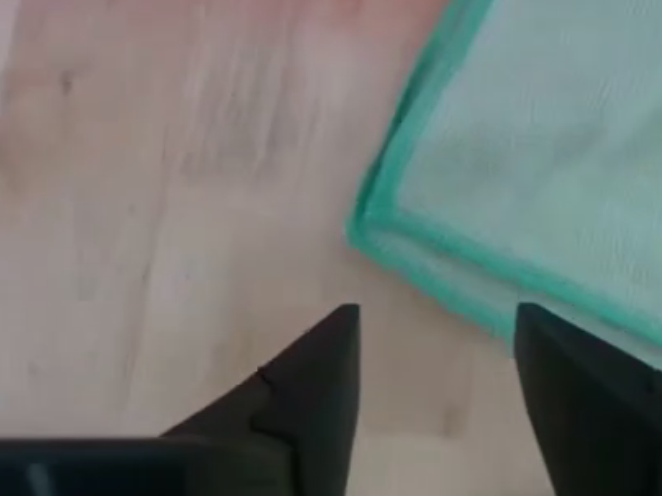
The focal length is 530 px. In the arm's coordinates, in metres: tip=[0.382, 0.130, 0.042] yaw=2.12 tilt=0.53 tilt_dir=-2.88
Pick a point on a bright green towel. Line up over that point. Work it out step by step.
Bright green towel: at (641, 174)
Where the gripper would land: (403, 328)
Offset right in the image ≈ 0.077 m
Offset up in the image ≈ 0.048 m
Image right, in the arm's axes = (cos(yaw), sin(yaw)) = (cos(2.12), sin(2.12)) = (-0.522, 0.853)
Image up, in the arm's axes = (-sin(yaw), cos(yaw)) = (-0.853, -0.522)
Move = offset right * image right + offset up * image up = 0.077 * (-0.522, 0.853) + 0.048 * (-0.853, -0.522) = (-0.081, 0.041) m
New position = tip + move = (0.382, 0.130) + (-0.081, 0.041) = (0.301, 0.171) m
Length of the move = sqrt((-0.081)^2 + 0.041^2) = 0.091 m
Lined up before the move (within 0.02 m)? 0.091 >= 0.02, so no
